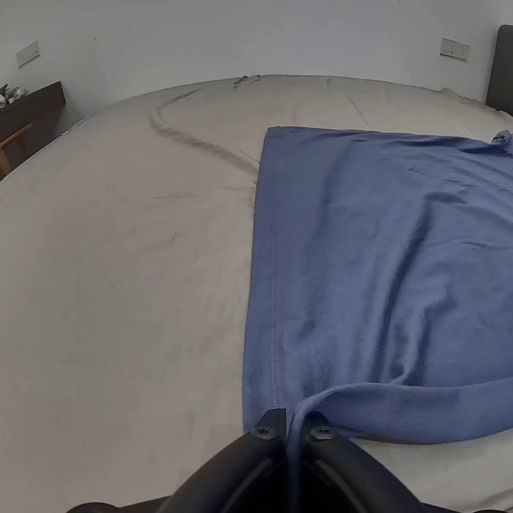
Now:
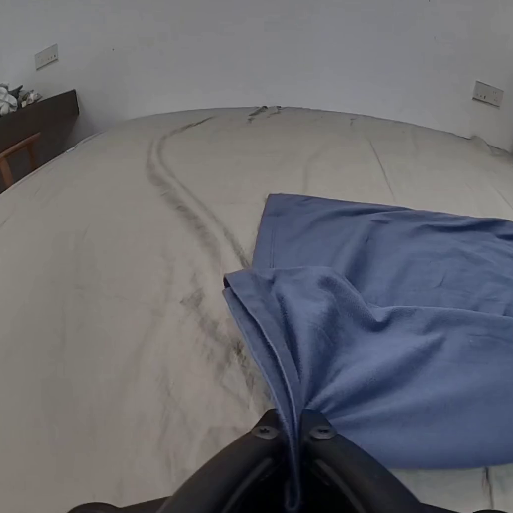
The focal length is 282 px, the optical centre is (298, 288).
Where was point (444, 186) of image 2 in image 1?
[413, 121]
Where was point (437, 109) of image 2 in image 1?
[407, 66]
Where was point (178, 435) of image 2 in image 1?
[226, 257]
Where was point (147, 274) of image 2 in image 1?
[179, 182]
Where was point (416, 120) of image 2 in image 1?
[389, 77]
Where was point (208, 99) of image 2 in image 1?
[191, 75]
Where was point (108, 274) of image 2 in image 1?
[144, 188]
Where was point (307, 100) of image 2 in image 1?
[284, 67]
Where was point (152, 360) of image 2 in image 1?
[198, 222]
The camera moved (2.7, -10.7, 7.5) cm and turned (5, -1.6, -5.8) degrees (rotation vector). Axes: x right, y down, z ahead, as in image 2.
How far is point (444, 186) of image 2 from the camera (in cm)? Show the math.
Match in image 1: (413, 121)
Lens distortion: too large to triangulate
Depth ~ 50.0 cm
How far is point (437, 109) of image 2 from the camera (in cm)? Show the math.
Match in image 1: (407, 66)
Lens distortion: too large to triangulate
Depth ~ 103.6 cm
